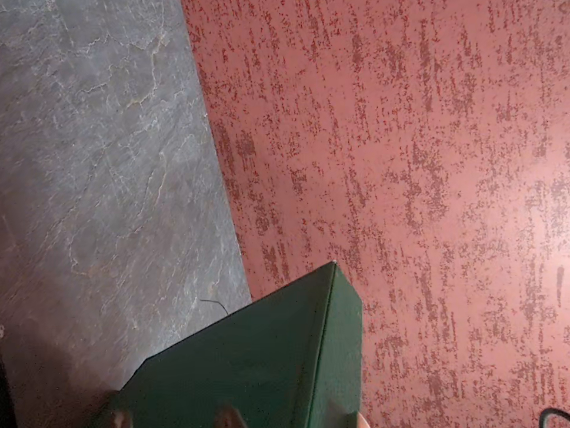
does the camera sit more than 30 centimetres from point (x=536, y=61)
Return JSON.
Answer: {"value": true}
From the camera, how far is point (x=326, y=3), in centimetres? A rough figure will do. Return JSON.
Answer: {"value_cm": 59}
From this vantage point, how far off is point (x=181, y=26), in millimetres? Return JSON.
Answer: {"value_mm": 541}
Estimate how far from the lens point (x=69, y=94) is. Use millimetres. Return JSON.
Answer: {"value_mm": 300}
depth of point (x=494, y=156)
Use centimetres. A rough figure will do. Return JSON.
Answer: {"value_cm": 65}
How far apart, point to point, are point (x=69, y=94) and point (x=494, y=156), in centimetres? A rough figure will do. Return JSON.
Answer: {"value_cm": 58}
